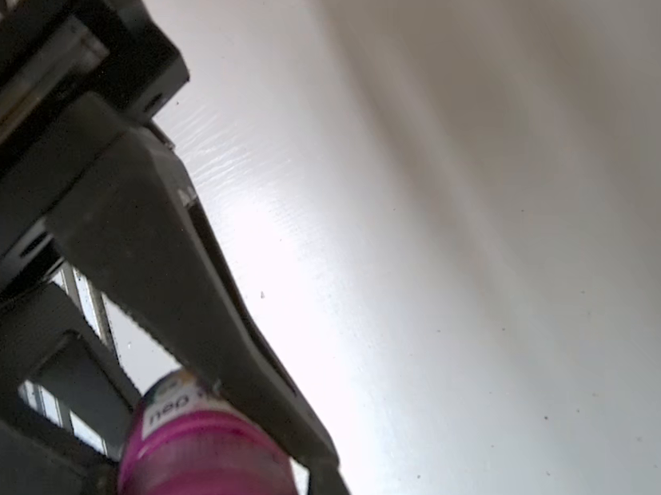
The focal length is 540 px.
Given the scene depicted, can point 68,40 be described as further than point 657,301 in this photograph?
No

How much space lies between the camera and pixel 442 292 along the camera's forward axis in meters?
0.240

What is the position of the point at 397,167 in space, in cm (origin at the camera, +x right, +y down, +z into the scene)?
(2.7, -3.4, 24.7)

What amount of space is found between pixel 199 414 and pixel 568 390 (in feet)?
0.553

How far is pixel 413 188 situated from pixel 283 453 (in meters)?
0.158

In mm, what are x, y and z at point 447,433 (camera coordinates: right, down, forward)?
(43, 68, 239)

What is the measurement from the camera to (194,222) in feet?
0.329

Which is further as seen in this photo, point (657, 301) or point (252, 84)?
point (252, 84)

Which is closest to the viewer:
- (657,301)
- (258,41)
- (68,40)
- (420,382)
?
(68,40)

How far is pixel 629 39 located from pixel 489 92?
0.048 meters

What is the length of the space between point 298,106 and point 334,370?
116 millimetres

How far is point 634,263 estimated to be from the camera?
22.2 cm

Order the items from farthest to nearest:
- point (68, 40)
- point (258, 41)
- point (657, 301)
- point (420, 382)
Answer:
point (258, 41) > point (420, 382) > point (657, 301) > point (68, 40)

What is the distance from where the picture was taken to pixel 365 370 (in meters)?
0.248

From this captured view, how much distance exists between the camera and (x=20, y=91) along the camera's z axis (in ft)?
0.260

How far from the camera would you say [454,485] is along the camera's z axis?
0.780 feet

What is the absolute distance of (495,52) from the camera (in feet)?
0.776

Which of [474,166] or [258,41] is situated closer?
[474,166]

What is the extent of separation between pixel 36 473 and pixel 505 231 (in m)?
0.189

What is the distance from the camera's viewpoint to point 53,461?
100 millimetres

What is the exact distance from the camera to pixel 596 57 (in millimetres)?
226

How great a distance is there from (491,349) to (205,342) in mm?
161

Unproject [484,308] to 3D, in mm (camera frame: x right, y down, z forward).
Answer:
(57, 21, 235)
